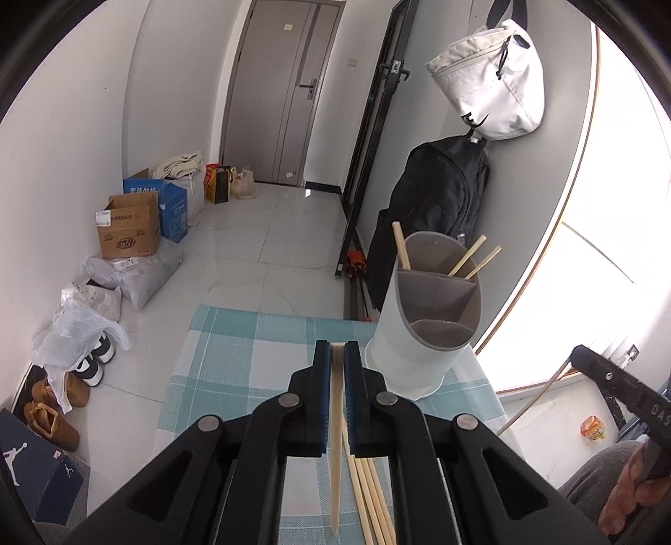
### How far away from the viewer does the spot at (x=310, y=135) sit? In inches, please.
82.5 in.

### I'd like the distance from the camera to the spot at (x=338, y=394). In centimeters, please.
11.8 cm.

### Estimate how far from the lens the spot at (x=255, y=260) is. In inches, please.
47.8 in.

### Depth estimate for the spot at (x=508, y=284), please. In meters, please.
0.407 m.

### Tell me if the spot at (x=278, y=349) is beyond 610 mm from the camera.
No.

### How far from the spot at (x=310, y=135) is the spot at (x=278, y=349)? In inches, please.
91.3 in.

